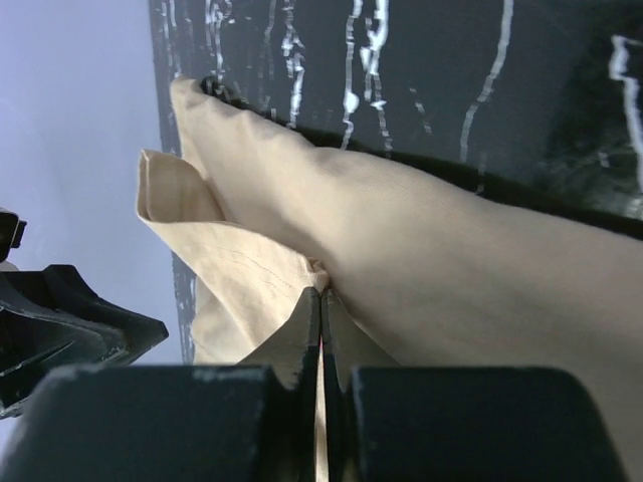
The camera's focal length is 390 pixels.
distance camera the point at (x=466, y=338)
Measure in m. Looks like 0.106 m.
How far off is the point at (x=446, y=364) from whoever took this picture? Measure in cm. 11.3 cm or so.
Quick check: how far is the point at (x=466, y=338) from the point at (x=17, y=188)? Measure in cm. About 52.8 cm, straight-line.
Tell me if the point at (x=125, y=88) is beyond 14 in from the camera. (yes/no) yes
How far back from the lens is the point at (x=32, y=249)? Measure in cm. Depth: 48.2 cm.
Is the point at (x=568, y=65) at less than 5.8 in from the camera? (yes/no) yes
